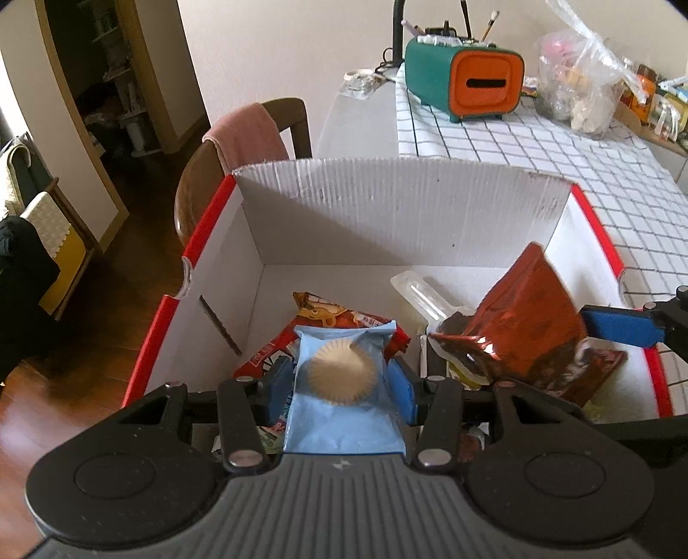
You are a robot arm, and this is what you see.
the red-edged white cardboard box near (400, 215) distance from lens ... 25.8 cm.
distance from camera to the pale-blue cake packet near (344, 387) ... 13.9 cm.
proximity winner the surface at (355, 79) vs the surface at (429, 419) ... The surface at (429, 419).
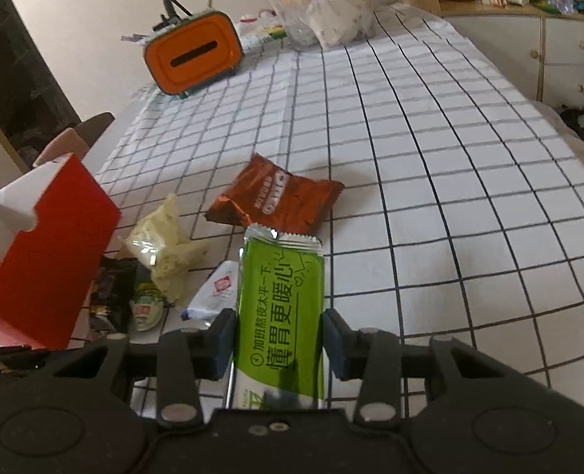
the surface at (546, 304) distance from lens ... 18.3 cm.
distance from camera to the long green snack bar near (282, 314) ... 13.0 cm.
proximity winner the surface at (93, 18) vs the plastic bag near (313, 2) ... The plastic bag near (313, 2).
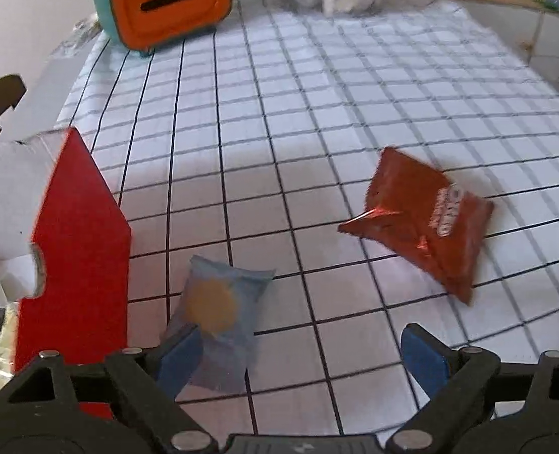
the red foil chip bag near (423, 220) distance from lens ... 23.3 cm.
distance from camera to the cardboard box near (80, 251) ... 19.6 cm.
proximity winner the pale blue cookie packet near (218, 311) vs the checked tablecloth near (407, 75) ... The pale blue cookie packet.
